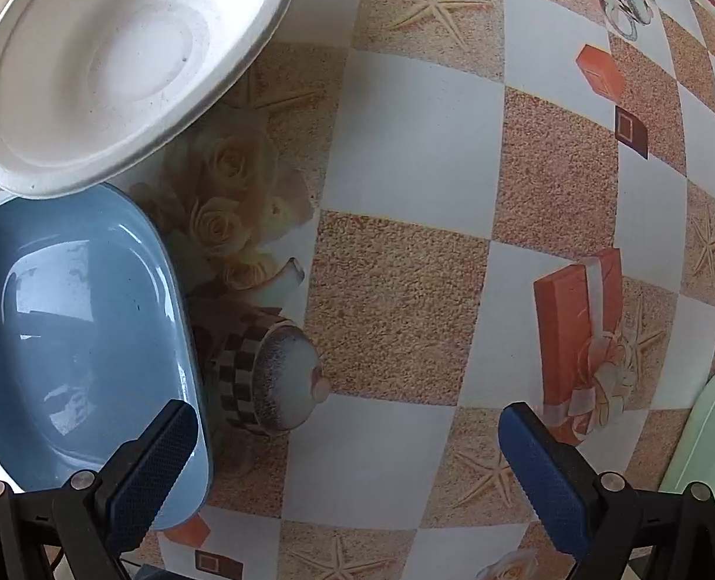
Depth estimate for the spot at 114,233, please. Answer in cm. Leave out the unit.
10
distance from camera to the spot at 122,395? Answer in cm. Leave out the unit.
11
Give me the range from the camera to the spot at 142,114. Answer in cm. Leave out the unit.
10
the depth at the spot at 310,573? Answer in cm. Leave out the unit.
13
